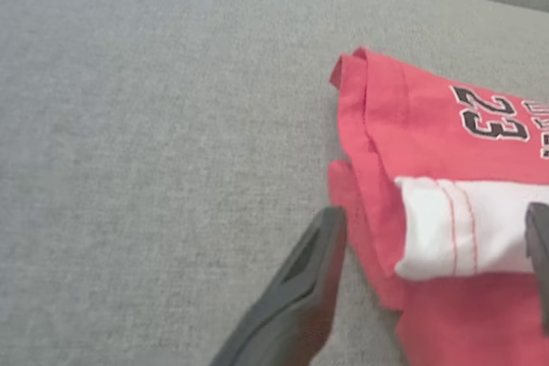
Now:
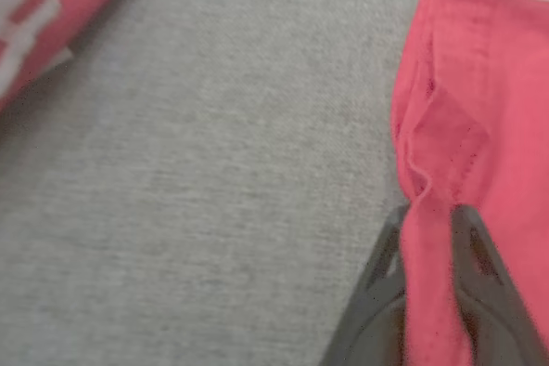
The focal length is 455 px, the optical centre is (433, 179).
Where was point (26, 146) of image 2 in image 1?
out of view
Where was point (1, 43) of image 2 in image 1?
out of view
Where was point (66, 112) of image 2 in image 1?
out of view
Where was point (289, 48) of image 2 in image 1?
out of view
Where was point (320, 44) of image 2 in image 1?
out of view
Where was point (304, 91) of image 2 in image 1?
out of view
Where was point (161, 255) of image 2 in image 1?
out of view
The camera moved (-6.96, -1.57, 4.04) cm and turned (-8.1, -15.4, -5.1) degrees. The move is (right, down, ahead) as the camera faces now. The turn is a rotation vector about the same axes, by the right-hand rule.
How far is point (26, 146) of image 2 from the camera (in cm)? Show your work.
In image 1: out of view, so can't triangulate
Depth by eye: about 11.3 cm
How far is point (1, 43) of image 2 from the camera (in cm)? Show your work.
In image 1: out of view, so can't triangulate
Depth by eye: about 10.2 cm
